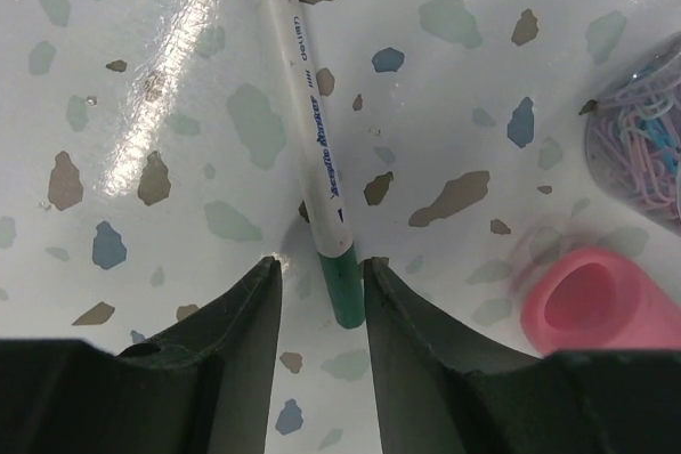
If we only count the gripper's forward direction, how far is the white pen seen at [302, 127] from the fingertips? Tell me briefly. That'd be 1.2 inches.
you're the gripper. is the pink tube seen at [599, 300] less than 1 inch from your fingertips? No.
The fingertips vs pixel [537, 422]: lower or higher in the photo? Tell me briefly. The fingertips are higher in the photo.
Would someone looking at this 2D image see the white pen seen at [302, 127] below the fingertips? No.
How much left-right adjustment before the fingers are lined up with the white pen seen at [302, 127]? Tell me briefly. It's 0.2 inches to the left.
